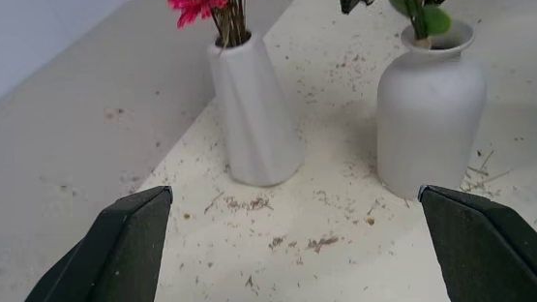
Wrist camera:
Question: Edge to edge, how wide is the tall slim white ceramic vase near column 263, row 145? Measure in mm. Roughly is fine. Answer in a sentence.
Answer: To fit around the tall slim white ceramic vase near column 263, row 145, the fingers should spread 60 mm.

